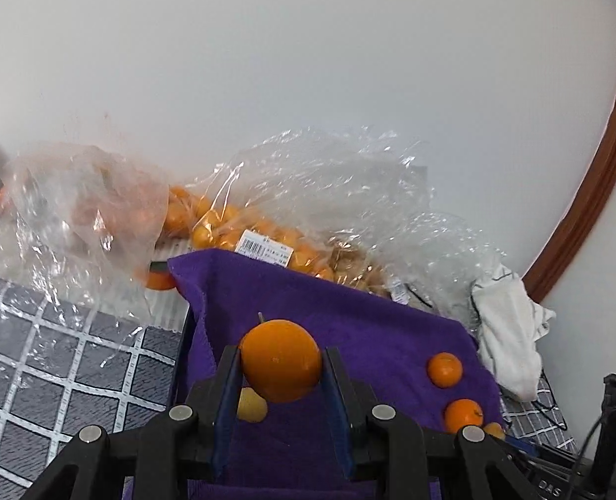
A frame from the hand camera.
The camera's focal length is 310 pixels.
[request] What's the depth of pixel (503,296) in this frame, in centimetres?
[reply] 40.5 centimetres
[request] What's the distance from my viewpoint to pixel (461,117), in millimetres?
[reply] 382 millimetres
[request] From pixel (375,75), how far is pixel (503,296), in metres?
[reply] 0.370 metres
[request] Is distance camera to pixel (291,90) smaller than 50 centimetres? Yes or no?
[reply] Yes
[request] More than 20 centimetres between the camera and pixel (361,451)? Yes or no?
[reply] No
